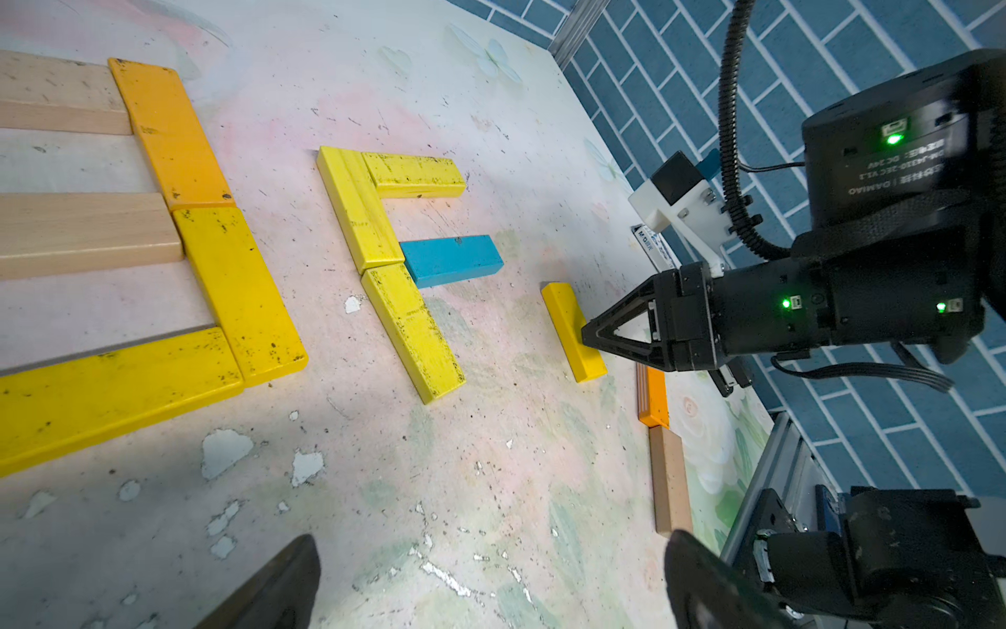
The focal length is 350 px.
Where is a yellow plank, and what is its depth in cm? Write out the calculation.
Pixel: (78, 402)
Opposite edges: (96, 355), (123, 434)
Size in pixels = √((123 − 96)² + (434 − 355)²) = 83 px
True size ≈ 3.1 cm
Depth = focal length × true size / size in pixels = 350 × 3.1 / 83 = 13.1 cm
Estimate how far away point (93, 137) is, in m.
0.18
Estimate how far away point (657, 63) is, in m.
0.59
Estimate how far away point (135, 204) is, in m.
0.17
